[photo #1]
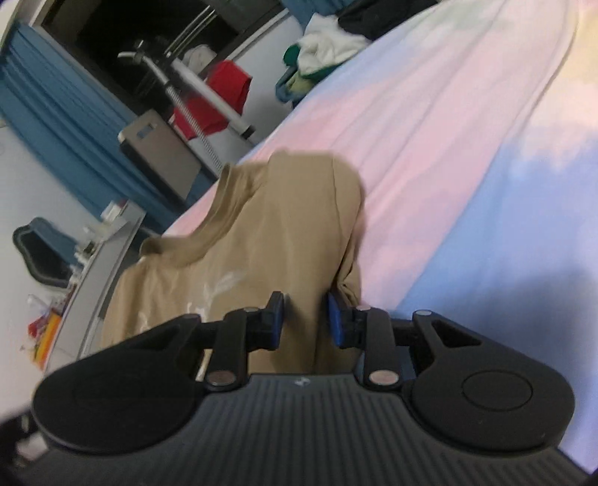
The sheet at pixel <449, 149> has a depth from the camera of 5.5 inches.
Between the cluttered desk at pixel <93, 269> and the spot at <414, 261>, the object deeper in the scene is the cluttered desk at pixel <93, 269>.
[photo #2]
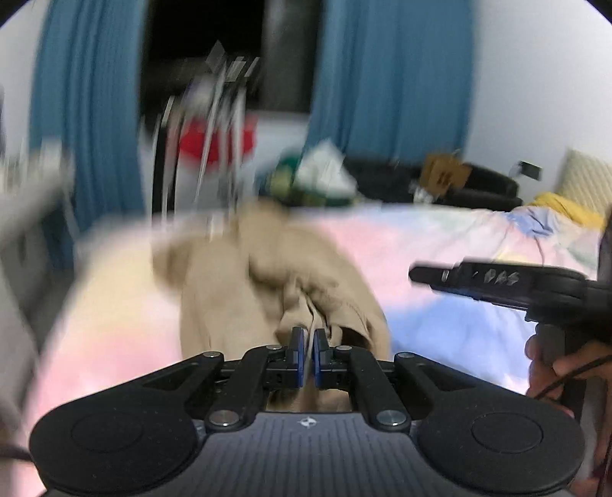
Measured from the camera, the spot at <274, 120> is 66.0 inches away.
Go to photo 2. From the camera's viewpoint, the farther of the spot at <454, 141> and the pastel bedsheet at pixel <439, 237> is the spot at <454, 141>.
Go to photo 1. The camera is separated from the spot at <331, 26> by 33.1 inches.
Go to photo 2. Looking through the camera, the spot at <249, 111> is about 65.8 inches away.
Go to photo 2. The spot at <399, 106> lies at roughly 65.5 inches from the camera.
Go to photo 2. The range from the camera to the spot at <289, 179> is 59.0 inches.
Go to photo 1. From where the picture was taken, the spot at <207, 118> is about 43.8 inches away.
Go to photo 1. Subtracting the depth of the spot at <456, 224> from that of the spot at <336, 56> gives 27.9 inches.
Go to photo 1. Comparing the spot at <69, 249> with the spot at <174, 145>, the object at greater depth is the spot at <69, 249>.
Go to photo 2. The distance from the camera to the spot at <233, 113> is 43.4 inches.
